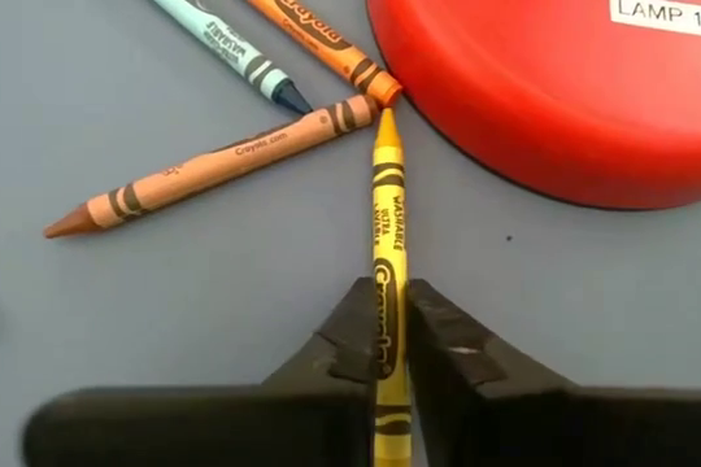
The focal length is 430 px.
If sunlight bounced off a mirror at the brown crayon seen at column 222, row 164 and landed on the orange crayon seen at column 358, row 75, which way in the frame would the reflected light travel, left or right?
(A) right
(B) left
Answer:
A
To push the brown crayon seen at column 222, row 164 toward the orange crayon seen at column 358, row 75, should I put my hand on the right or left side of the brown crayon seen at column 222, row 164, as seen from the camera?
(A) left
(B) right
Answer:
A
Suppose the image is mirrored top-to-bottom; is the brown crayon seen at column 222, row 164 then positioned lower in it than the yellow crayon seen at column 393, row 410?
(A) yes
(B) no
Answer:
A
